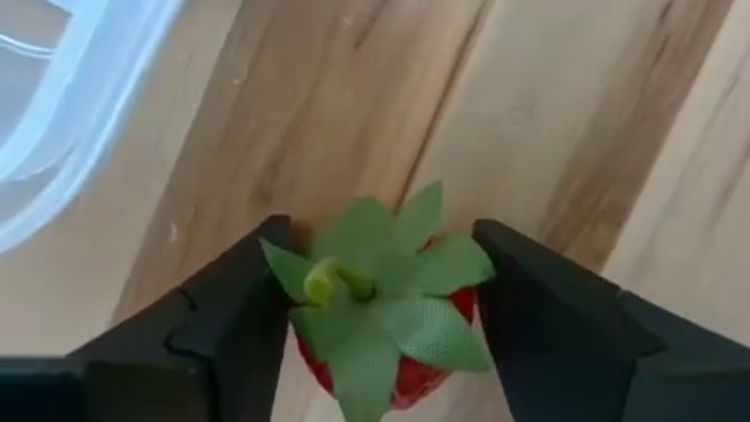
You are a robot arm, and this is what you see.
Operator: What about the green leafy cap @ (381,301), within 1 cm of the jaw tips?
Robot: nope
